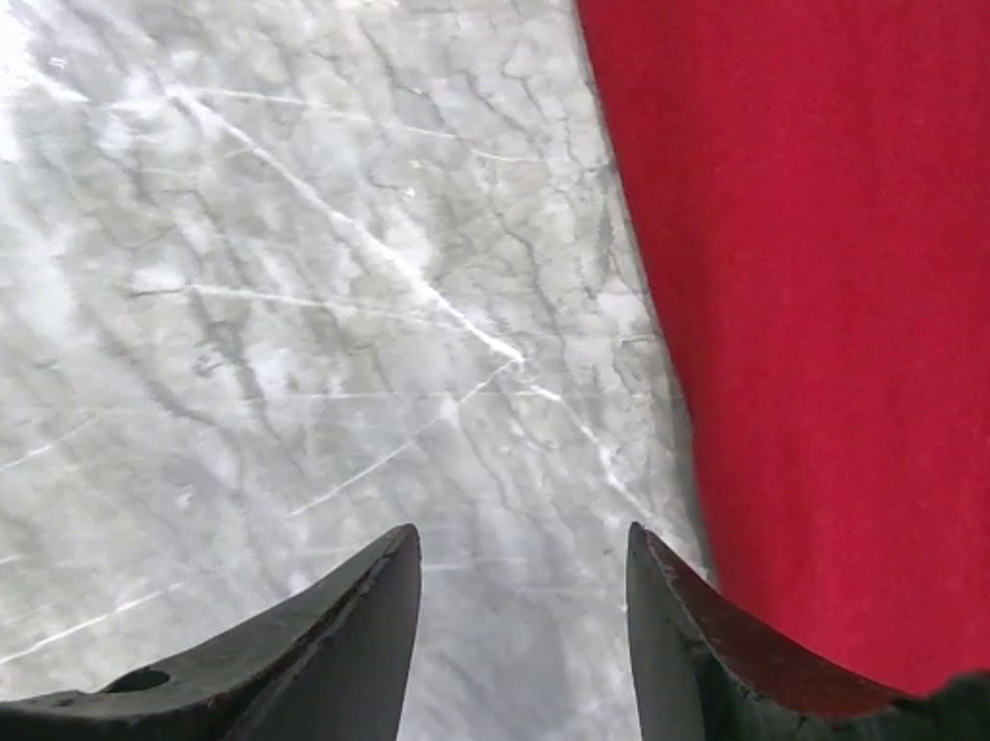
Align with the red cloth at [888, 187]: left or right?
Right.
Depth reading at the red cloth?
19.6 centimetres.
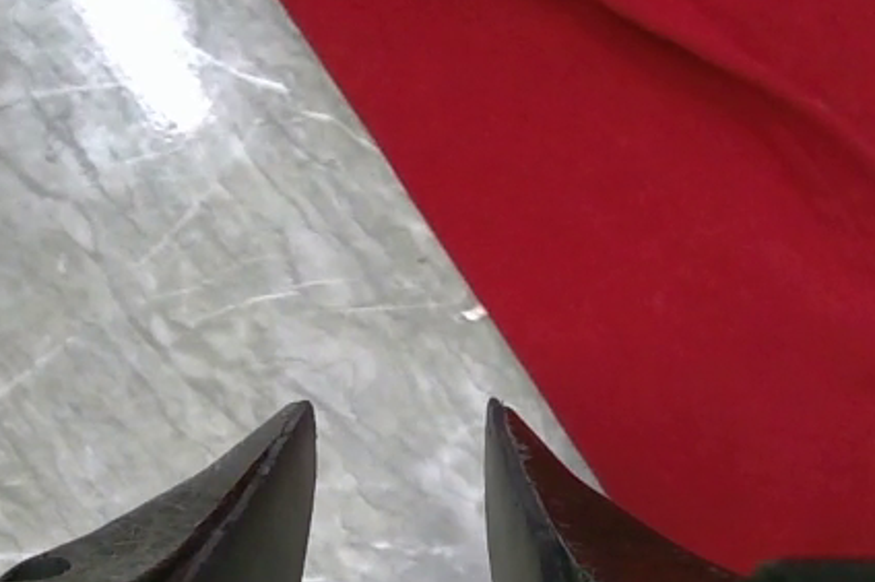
Align with the red cloth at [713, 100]: left or right?
Right.
Depth reading at the red cloth?
21.5 centimetres.
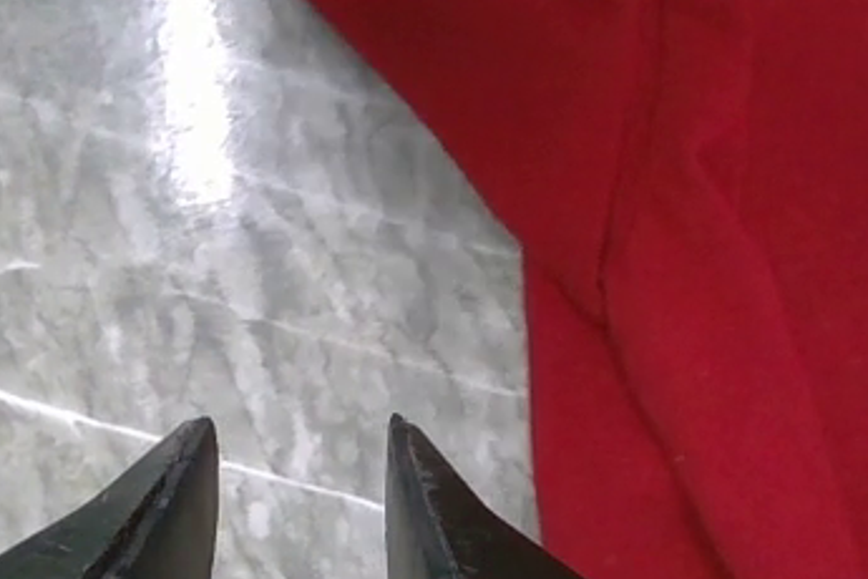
Align with the red cloth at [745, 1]: left or right?
Right.
Depth reading at the red cloth?
23.8 centimetres.
